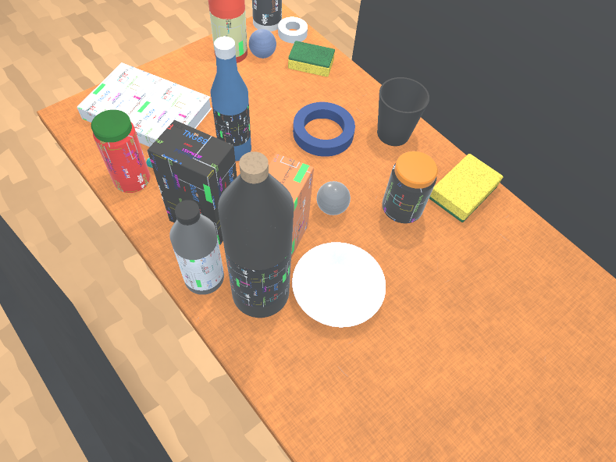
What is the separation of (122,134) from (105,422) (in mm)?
403

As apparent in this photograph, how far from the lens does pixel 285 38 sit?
1.102 metres

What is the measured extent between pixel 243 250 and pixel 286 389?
0.766 ft

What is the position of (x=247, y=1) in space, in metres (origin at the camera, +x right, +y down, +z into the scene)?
(-0.266, -1.015, 2.272)

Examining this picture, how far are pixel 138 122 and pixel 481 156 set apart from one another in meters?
0.855

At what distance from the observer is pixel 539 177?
47.82 inches

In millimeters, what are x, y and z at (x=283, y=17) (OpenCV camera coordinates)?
(-54, -478, 1151)

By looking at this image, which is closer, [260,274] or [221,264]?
[260,274]

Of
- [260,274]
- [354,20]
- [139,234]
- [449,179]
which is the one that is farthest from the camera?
[354,20]

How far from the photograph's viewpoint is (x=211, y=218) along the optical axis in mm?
774

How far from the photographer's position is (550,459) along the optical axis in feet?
2.262

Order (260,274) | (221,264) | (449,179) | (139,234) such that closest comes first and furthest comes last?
(260,274), (221,264), (139,234), (449,179)

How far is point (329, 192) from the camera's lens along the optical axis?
2.742 feet

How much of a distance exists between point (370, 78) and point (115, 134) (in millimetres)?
540

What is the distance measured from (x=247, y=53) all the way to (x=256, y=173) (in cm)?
63.7

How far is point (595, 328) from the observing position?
0.794 metres

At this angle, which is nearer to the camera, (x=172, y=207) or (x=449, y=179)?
(x=172, y=207)

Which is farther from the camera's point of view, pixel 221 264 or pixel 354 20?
pixel 354 20

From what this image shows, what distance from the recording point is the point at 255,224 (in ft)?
1.859

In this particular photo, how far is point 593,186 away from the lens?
1.111m

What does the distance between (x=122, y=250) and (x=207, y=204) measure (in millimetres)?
948

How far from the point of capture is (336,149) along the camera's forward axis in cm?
93.4

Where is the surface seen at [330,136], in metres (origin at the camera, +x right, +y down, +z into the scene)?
(0.043, -0.178, 0.971)
